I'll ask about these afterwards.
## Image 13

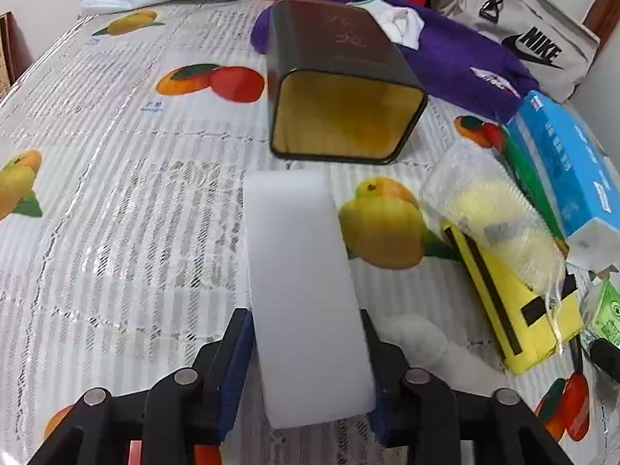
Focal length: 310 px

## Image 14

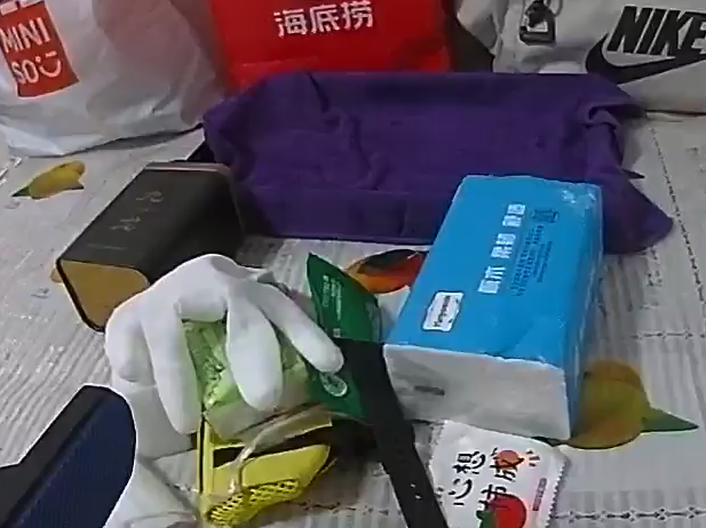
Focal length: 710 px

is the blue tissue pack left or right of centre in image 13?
right

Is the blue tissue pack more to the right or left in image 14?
right

